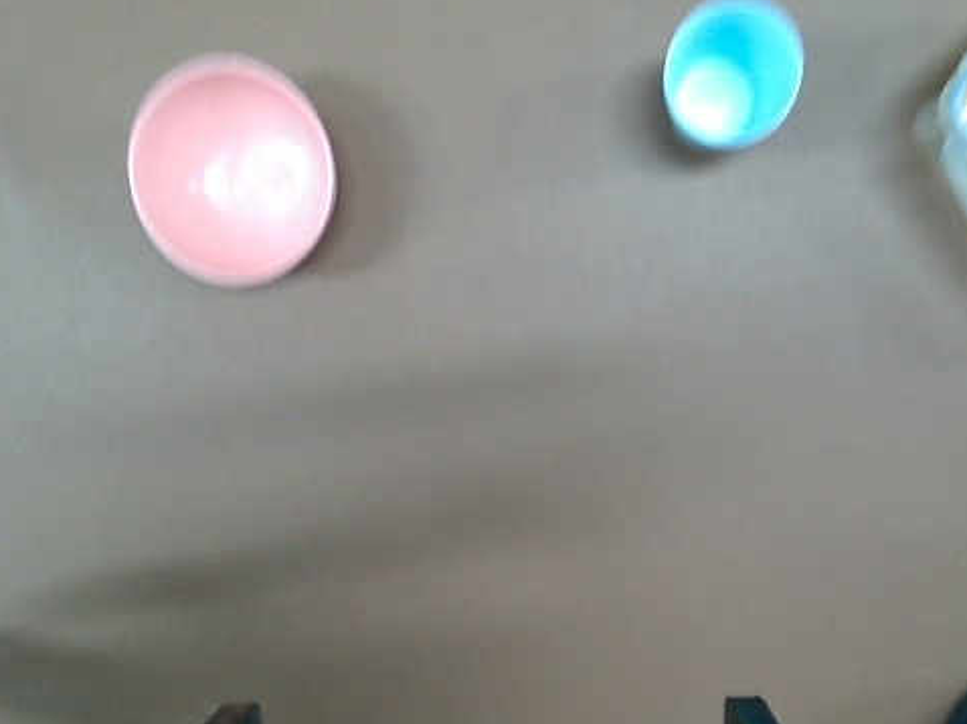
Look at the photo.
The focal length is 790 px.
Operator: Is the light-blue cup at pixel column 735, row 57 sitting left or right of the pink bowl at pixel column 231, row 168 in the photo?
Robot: Right.
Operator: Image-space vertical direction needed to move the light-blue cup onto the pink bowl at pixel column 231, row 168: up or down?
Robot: Down.
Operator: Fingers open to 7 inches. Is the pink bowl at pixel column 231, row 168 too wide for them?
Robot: No.
